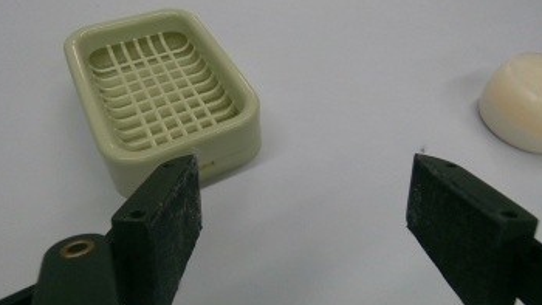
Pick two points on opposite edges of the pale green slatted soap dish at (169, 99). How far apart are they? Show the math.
Real size ≈ 8.3 cm
Edges: (90, 123), (238, 71)
Size in pixels = √((238 - 90)² + (123 - 71)²) = 157 px
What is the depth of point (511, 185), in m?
0.199
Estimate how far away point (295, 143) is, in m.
0.208
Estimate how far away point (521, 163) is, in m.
0.209
